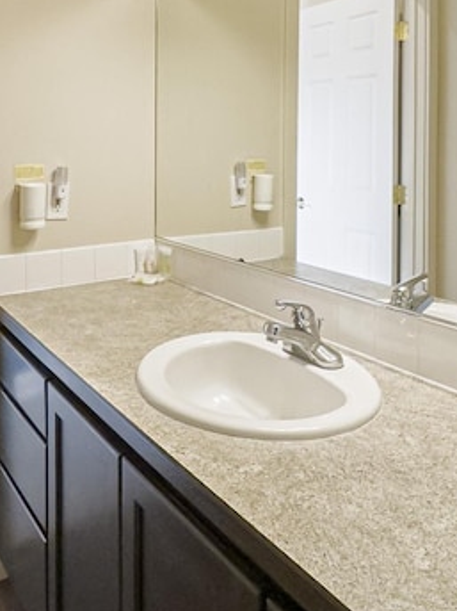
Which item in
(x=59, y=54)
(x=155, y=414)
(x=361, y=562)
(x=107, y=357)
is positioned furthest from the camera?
(x=59, y=54)

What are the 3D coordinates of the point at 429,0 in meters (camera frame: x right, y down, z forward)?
(0.39, -0.59, 1.17)

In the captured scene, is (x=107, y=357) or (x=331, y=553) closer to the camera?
(x=331, y=553)

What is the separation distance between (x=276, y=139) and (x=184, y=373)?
2.15ft

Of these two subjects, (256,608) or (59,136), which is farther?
(59,136)

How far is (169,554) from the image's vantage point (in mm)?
1075

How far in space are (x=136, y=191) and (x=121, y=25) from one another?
0.55 m

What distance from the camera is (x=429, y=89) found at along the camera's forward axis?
1218mm

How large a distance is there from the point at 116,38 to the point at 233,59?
437 mm

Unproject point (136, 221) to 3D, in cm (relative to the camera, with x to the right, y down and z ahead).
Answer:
(-31, -29, 213)

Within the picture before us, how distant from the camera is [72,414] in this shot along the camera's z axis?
1.37 metres

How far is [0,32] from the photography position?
171 centimetres

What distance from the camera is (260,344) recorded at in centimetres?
148

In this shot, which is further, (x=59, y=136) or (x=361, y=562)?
(x=59, y=136)

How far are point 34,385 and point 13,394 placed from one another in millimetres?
197

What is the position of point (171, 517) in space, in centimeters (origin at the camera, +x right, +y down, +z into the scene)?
(-9, 30, 105)

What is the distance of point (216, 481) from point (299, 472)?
121 mm

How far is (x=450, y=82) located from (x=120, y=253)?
123 centimetres

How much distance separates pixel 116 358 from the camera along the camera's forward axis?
4.63 feet

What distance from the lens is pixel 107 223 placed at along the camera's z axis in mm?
2064

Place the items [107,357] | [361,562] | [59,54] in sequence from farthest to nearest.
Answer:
[59,54], [107,357], [361,562]

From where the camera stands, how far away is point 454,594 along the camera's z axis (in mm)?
772

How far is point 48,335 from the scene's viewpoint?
1.54 m
